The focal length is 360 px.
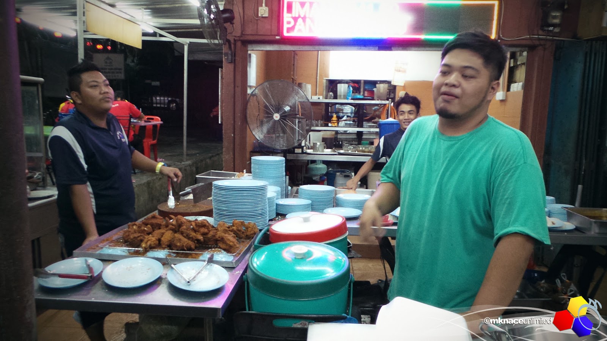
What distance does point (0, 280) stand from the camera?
1166 mm

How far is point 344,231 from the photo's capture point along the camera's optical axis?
1.92 m

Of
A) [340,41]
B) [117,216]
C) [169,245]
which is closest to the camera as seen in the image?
[169,245]

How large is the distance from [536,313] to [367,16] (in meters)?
4.22

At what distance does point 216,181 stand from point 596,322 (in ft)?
6.78

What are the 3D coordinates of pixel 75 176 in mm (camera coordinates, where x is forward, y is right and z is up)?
(2326, -1466, -40)

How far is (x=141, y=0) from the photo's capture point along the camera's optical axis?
680 cm

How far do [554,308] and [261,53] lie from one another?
5.17 metres

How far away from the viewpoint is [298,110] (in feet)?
14.0

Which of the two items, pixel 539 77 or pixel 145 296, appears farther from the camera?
pixel 539 77

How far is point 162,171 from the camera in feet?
9.75

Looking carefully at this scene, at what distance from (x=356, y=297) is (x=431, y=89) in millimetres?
6899

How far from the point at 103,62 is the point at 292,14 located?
6.55m

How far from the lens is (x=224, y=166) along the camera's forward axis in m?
5.14

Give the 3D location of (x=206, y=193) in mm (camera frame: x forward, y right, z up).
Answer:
(3406, -917, -213)

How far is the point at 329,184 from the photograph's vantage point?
620cm

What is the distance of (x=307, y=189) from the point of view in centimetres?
319

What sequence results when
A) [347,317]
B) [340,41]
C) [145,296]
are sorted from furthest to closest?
[340,41]
[145,296]
[347,317]

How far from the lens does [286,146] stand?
4.37 metres

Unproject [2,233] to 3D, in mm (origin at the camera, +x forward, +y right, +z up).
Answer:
(1147, -956, -201)

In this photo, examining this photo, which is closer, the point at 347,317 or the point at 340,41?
the point at 347,317

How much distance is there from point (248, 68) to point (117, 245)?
3.48 meters

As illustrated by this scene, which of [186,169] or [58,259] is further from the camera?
[186,169]
